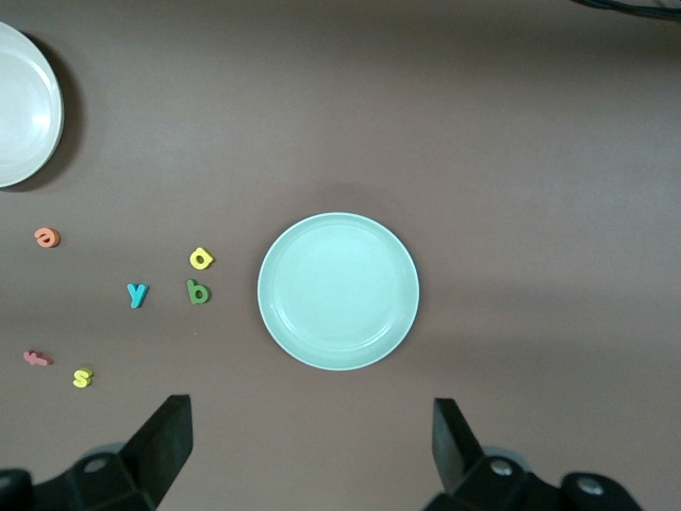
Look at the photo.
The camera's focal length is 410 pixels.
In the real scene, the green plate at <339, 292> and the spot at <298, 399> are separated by 0.160 m, point to point.
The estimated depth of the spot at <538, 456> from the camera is 0.551 m.
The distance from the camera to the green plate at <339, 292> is 0.527 m.
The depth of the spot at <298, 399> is 0.555 m.
